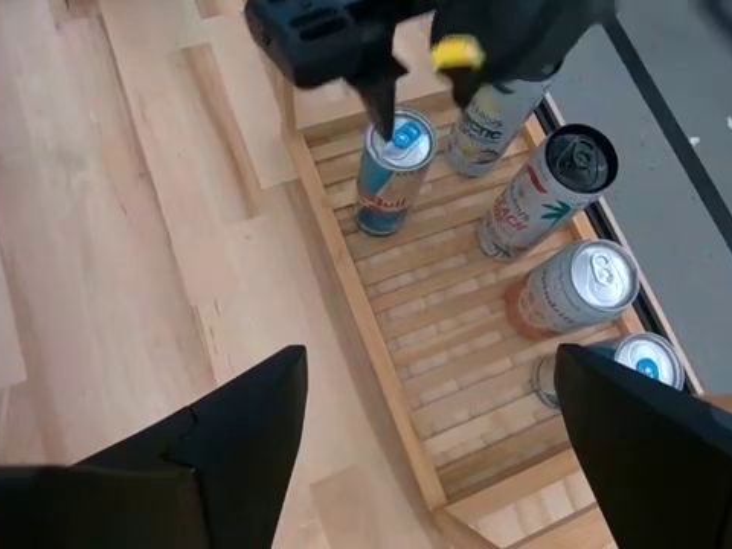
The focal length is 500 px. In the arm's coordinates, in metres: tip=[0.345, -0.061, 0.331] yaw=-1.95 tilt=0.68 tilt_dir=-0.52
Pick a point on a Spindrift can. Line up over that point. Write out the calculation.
Spindrift can: at (566, 176)
Where the gripper would land: (356, 421)
Error right in the picture ≈ 0.133 m
Error up in the picture ≈ 0.160 m
Picture right, in the arm's axes = (cos(yaw), sin(yaw)) = (cos(-1.95), sin(-1.95)) = (-0.370, -0.929)
Picture up, in the arm's axes = (-sin(yaw), cos(yaw)) = (0.929, -0.370)
Move = error right × picture right + error up × picture up = 0.133 × (-0.370, -0.929) + 0.160 × (0.929, -0.370) = (0.099, -0.183) m
Goal = tip + move = (0.345, -0.061) + (0.099, -0.183) = (0.444, -0.244) m
Length of the move = √(0.099² + (-0.183)²) = 0.208 m
Lined up before moving (within 0.02 m)? 0.208 ≥ 0.02, so no
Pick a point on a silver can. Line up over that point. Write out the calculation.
Silver can: at (502, 105)
Where the gripper would land: (356, 421)
Error right in the picture ≈ 0.102 m
Error up in the picture ≈ 0.234 m
Picture right, in the arm's axes = (cos(yaw), sin(yaw)) = (cos(-1.95), sin(-1.95)) = (-0.370, -0.929)
Picture up, in the arm's axes = (-sin(yaw), cos(yaw)) = (0.929, -0.370)
Move = error right × picture right + error up × picture up = 0.102 × (-0.370, -0.929) + 0.234 × (0.929, -0.370) = (0.180, -0.181) m
Goal = tip + move = (0.345, -0.061) + (0.180, -0.181) = (0.525, -0.242) m
Length of the move = √(0.180² + (-0.181)²) = 0.255 m
Lined up before moving (within 0.02 m)? 0.255 ≥ 0.02, so no
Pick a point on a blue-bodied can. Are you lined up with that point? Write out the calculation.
Blue-bodied can: at (397, 159)
Where the gripper would land: (356, 421)
Error right in the picture ≈ 0.016 m
Error up in the picture ≈ 0.172 m
Picture right, in the arm's axes = (cos(yaw), sin(yaw)) = (cos(-1.95), sin(-1.95)) = (-0.370, -0.929)
Picture up, in the arm's axes = (-sin(yaw), cos(yaw)) = (0.929, -0.370)
Move = error right × picture right + error up × picture up = 0.016 × (-0.370, -0.929) + 0.172 × (0.929, -0.370) = (0.154, -0.079) m
Goal = tip + move = (0.345, -0.061) + (0.154, -0.079) = (0.499, -0.140) m
Length of the move = √(0.154² + (-0.079)²) = 0.173 m
Lined up (within 0.02 m)? 0.173 ≥ 0.02, so no
